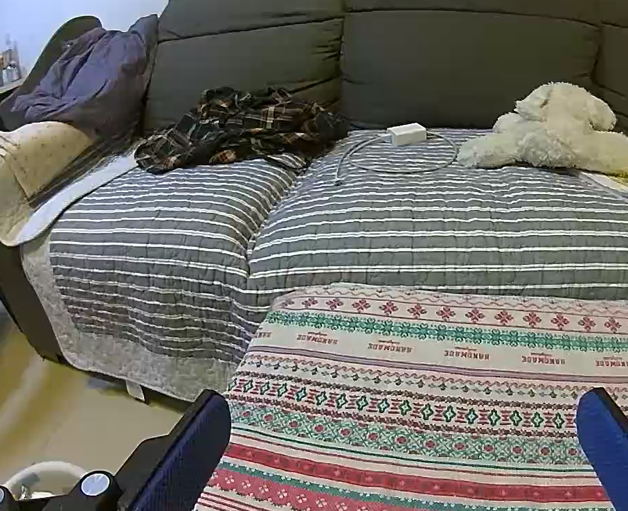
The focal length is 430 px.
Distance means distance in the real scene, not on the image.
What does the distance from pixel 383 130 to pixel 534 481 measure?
75.4 cm

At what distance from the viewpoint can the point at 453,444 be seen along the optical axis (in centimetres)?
28.3

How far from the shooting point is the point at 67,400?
2.705 feet

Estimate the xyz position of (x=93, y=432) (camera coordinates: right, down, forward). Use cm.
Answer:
(-47.0, 34.4, 73.9)

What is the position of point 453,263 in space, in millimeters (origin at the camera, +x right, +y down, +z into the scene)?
(149, 8, 444)

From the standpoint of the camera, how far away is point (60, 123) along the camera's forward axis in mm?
841

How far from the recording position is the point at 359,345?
0.39m

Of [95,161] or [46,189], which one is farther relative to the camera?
[95,161]

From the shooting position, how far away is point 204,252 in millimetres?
550

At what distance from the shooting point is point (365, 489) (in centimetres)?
26.5

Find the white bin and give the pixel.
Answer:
(33,480)

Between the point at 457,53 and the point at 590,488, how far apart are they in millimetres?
842

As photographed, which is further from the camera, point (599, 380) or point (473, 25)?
point (473, 25)

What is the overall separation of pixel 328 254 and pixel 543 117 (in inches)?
15.01

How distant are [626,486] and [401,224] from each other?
1.414ft

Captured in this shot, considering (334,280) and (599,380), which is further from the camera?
(334,280)

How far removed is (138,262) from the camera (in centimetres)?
59.3

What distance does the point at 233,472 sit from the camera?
0.29m
